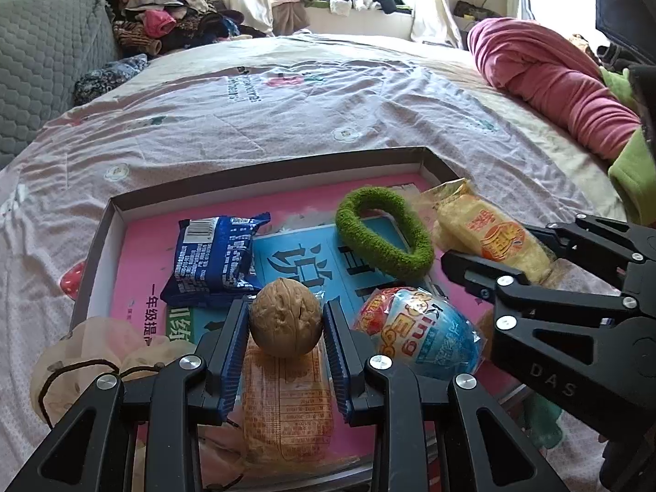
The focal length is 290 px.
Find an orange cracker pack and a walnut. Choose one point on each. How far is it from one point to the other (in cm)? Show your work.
Orange cracker pack: at (288, 416), depth ≈ 10.2 cm
Walnut: at (285, 324), depth ≈ 11.0 cm
Difference across the image ≈ 4.1 cm
Depth difference = 11.0 − 10.2 = 0.8 cm
Total distance = √(difference across the image² + depth difference²) = √(4.1² + 0.8²) = 4.2 cm
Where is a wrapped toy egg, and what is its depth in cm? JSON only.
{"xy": [422, 333], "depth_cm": 10.4}
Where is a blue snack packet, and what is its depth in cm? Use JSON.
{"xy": [214, 260], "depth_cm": 17.5}
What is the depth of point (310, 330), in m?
0.11
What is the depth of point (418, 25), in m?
1.98
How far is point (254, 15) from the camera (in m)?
1.61
